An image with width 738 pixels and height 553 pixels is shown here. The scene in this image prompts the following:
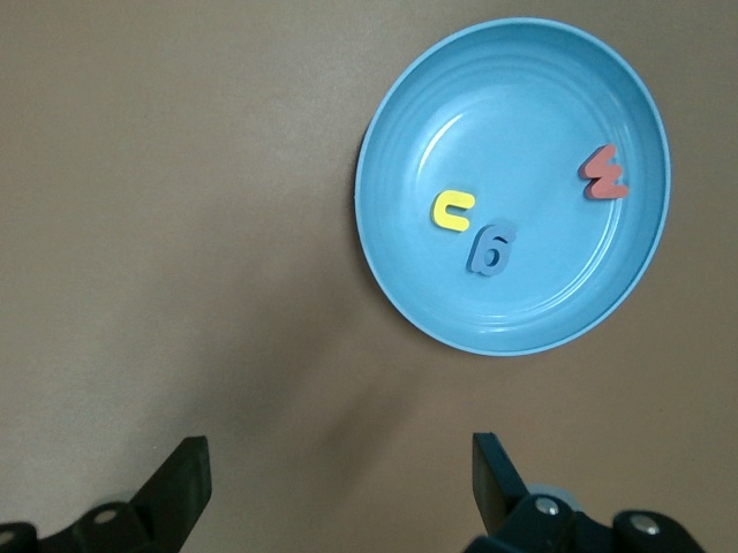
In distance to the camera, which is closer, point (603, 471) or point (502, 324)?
point (502, 324)

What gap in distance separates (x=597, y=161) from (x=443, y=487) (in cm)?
24.7

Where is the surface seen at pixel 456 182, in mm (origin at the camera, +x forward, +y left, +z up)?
(279, -53, 60)

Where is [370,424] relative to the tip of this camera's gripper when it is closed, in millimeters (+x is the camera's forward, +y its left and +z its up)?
(141, -10, -40)

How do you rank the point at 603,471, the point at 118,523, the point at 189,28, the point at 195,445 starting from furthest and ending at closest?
the point at 603,471 > the point at 189,28 > the point at 195,445 > the point at 118,523

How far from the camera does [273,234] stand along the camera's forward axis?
0.273 meters

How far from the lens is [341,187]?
27.3cm

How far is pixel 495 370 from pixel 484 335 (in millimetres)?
39

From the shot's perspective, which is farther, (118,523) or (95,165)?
(95,165)

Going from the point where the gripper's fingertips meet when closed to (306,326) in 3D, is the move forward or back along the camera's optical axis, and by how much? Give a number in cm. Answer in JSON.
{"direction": "forward", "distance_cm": 12.2}

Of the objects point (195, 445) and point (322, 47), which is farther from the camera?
point (322, 47)

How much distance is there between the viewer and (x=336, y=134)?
267mm

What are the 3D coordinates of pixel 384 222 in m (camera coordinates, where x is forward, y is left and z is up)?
(0.270, -0.008, 0.034)

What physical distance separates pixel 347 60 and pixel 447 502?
12.10 inches

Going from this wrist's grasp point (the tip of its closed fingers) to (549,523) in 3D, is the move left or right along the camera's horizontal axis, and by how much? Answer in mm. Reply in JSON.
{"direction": "right", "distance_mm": 50}

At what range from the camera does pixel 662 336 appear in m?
0.325

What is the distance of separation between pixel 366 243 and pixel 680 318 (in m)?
0.245

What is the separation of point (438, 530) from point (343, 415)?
0.394ft

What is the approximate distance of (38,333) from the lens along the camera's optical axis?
26.4cm

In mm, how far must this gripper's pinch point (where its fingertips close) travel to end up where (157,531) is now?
68

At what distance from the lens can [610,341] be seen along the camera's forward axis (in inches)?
12.57

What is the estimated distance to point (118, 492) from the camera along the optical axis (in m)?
0.288

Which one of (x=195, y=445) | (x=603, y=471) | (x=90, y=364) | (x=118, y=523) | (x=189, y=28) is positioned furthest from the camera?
(x=603, y=471)

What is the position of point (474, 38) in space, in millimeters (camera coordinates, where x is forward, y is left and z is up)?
(247, -58, 134)

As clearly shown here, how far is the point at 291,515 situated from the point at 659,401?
28.4 centimetres

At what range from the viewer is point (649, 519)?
0.095m

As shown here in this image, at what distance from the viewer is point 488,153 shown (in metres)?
0.278
